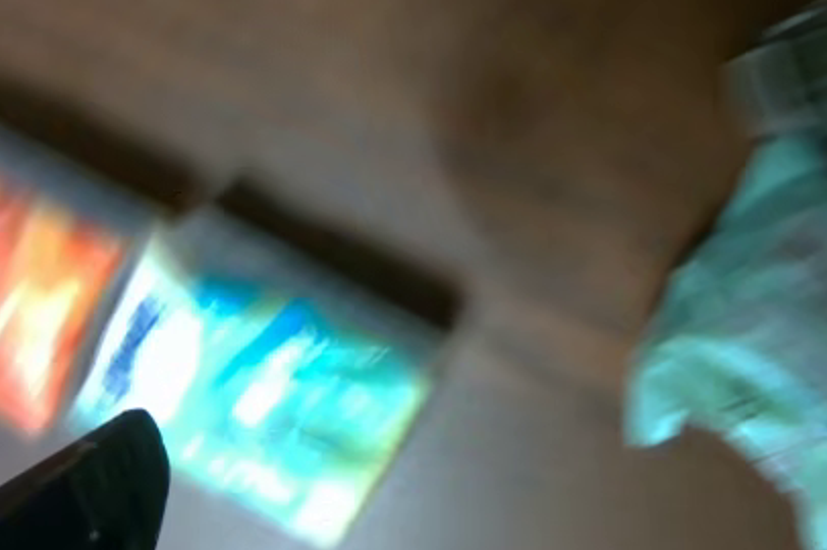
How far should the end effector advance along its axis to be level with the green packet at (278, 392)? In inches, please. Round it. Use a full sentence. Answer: The approach-axis offset between the TCP and the green packet at (278, 392) is 2 in.
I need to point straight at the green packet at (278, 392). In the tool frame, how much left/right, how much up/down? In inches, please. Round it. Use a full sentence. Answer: Aligning the claw with the green packet at (278, 392) in gripper coordinates takes 2 in left and 1 in down.
